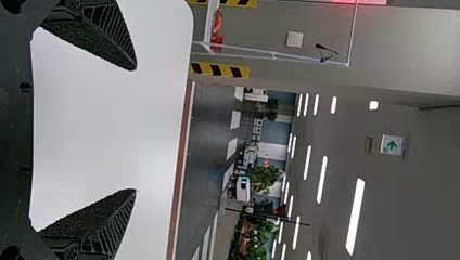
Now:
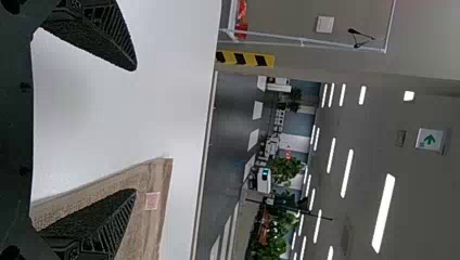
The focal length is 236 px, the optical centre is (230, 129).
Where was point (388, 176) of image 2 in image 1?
[359, 180]
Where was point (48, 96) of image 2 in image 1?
[37, 111]
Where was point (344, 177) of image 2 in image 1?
[319, 183]
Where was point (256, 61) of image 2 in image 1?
[232, 72]
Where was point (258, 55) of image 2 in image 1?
[233, 67]
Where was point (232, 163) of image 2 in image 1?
[211, 172]
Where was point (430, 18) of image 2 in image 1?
[385, 37]
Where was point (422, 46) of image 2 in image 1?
[380, 61]
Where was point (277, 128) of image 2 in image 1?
[255, 137]
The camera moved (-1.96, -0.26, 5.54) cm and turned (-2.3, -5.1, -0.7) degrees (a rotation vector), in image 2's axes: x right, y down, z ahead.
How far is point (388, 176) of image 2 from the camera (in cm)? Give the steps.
In image 1: (359, 180)
Lens distortion: small
Corrected for the turn = (359, 180) rotated by (2.3, 5.1, 0.7) degrees = (386, 174)
Parallax in x = 386 - 388 = -2 px, too small to triangulate
Estimated depth ≈ 368.0 cm
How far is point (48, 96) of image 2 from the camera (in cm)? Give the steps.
In image 1: (37, 111)
Lens distortion: small
Corrected for the turn = (37, 111) rotated by (2.3, 5.1, 0.7) degrees = (69, 101)
Parallax in x = 69 - 48 = 21 px
Pixels from centre = 69 - 230 = -161 px
Depth = (focal length × move right - pixels from centre × move ahead) / parallax = (236 × (-1.96) - (-161) × 5.54) / 21 = (-462.56 - (-891.94)) / 21 = 429.38 / 21 = 20.4 cm
